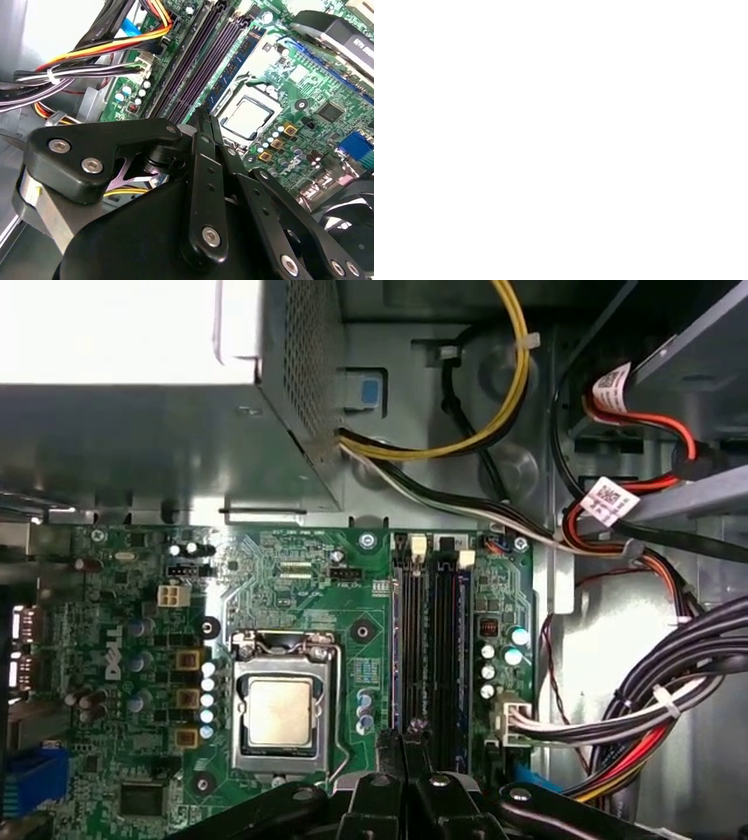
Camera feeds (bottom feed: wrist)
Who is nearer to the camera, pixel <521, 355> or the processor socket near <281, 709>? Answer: Comparing pixel <521, 355> with the processor socket near <281, 709>, the nearer to the camera is pixel <521, 355>.
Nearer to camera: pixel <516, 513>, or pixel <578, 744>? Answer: When pixel <516, 513> and pixel <578, 744> are compared by distance to the camera, the closer is pixel <578, 744>.
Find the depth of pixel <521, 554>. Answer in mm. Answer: Pixel <521, 554> is at a depth of 222 millimeters.
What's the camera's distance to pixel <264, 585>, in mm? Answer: By my estimate, pixel <264, 585> is 224 millimeters from the camera.
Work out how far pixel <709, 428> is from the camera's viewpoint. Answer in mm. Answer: The camera's distance to pixel <709, 428> comes out to 209 millimeters.
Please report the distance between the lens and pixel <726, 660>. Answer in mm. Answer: Measured from the camera, pixel <726, 660> is 158 millimeters away.
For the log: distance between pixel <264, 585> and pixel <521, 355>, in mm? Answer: distance from pixel <264, 585> to pixel <521, 355> is roughly 148 millimeters
